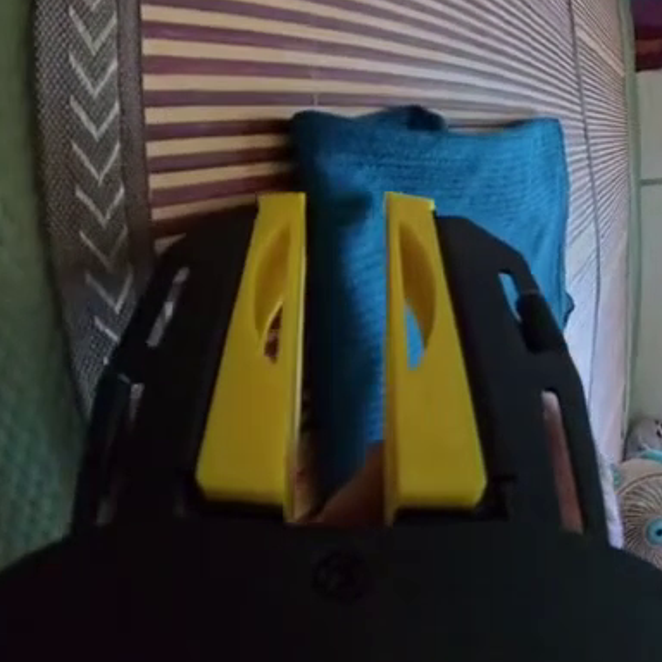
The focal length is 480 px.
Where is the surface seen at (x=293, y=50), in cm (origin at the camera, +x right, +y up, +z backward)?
(-2.0, 13.9, -21.4)

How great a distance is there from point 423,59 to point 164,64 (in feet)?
0.680

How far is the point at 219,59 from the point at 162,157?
0.173 ft

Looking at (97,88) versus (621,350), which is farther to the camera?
(621,350)

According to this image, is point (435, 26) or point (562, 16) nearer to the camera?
point (435, 26)

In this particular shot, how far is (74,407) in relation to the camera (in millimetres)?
191

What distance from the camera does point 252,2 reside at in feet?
0.621

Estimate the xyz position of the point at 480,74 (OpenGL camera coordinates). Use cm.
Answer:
(13.6, 22.3, -37.8)

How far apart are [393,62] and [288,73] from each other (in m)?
0.098

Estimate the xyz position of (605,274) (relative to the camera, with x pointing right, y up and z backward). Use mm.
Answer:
(638, 102, -1018)

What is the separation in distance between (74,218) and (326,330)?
13.2 centimetres

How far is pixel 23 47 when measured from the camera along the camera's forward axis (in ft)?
0.446

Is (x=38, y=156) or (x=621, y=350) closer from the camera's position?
(x=38, y=156)

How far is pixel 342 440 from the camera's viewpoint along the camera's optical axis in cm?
26.9

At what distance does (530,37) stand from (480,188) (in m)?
0.358

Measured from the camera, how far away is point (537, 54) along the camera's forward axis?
51.9 cm

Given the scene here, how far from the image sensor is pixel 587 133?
77.6 cm

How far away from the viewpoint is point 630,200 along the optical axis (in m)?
1.461

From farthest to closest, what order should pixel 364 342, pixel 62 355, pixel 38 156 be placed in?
1. pixel 364 342
2. pixel 62 355
3. pixel 38 156

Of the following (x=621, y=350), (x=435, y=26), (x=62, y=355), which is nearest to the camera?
(x=62, y=355)

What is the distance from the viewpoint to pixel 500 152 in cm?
32.0

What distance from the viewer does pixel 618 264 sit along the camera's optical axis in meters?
1.225

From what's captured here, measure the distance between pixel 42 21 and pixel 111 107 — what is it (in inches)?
1.72
